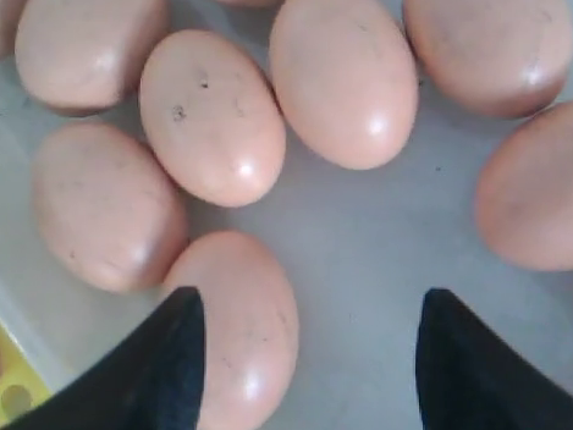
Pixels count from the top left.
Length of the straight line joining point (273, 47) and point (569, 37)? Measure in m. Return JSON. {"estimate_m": 0.085}
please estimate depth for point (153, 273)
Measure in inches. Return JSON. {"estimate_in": 7.5}
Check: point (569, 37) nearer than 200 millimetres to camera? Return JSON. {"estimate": true}
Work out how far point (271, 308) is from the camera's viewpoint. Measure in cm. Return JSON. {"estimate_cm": 17.5}
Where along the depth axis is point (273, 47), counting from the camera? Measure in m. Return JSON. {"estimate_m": 0.182}
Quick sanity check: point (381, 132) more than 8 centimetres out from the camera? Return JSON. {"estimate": true}
